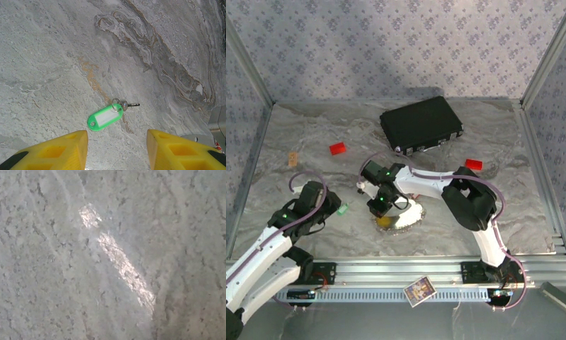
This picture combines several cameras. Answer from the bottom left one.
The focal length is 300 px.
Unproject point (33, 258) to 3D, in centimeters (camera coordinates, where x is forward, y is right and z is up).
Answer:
(11.2, -2.8, -0.2)

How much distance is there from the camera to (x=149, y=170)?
88 mm

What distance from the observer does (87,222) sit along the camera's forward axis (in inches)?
3.92

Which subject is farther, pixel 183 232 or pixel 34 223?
pixel 34 223

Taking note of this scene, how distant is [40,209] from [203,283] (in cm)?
5.9

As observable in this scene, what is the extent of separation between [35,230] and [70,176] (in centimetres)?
2.3

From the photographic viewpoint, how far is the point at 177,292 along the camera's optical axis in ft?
0.298

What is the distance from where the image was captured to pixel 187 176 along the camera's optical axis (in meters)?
0.084

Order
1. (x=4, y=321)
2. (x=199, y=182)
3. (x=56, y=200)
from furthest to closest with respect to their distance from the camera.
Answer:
(x=4, y=321), (x=56, y=200), (x=199, y=182)

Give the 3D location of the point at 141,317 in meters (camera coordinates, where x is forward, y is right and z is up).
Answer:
(0.098, 0.010, -0.020)

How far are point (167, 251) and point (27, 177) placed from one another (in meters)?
0.053

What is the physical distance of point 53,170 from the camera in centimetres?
10.1

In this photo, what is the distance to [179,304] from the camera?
0.091 m

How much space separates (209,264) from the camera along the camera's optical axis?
3.35 inches

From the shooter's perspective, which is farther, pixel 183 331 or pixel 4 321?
pixel 4 321

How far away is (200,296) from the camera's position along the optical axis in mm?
88

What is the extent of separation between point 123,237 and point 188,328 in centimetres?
3.5

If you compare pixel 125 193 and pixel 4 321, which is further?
pixel 4 321

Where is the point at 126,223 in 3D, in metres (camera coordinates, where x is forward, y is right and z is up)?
(0.094, 0.004, 0.010)

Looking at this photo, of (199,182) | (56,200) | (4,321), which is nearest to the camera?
(199,182)

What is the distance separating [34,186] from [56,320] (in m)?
0.047

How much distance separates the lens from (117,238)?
0.316 ft

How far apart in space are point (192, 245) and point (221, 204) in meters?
0.014
